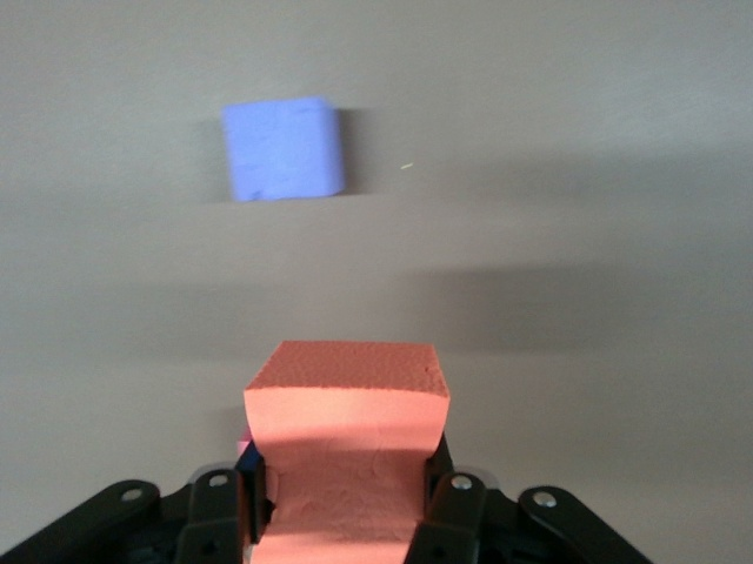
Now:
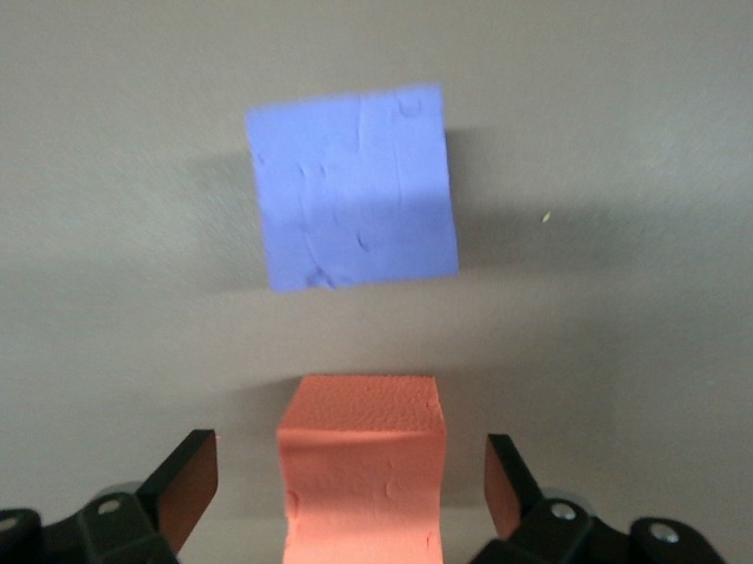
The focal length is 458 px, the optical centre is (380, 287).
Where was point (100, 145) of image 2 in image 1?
[143, 110]
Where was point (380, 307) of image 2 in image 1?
[309, 216]
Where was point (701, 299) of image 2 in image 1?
[501, 220]
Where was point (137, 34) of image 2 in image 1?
[164, 43]
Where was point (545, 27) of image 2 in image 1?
[409, 47]
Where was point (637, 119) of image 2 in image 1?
[464, 107]
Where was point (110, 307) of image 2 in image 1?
[151, 209]
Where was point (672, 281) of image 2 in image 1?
[484, 208]
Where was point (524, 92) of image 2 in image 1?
[395, 87]
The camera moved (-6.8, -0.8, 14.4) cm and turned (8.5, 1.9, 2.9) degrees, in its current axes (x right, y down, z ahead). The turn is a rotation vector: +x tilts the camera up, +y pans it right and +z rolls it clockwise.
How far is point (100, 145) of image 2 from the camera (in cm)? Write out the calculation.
Match in image 1: (143, 110)
Lens distortion: small
With the camera's turn undone = (143, 110) rotated by (-8.5, -1.9, -2.9) degrees = (127, 194)
Disparity in y = 194 - 145 = 49 px
Pixels from centre = 194 - 287 = -93 px
Depth = (focal length × move down - pixels from centre × move ahead) / disparity = (458 × (-0.8) - (-93) × 14.4) / 49 = (-366.4 - (-1339.2)) / 49 = 972.8 / 49 = 19.9 cm
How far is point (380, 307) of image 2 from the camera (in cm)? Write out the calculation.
Match in image 1: (309, 216)
Lens distortion: small
With the camera's turn undone = (309, 216) rotated by (-8.5, -1.9, -2.9) degrees = (292, 288)
Disparity in x = 292 - 380 = -88 px
Pixels from centre = 292 - 380 = -88 px
Depth = (focal length × move right - pixels from centre × move ahead) / disparity = (458 × (-6.8) - (-88) × 14.4) / (-88) = (-3114.4 - (-1267.2)) / (-88) = -1847.2 / (-88) = 21.0 cm
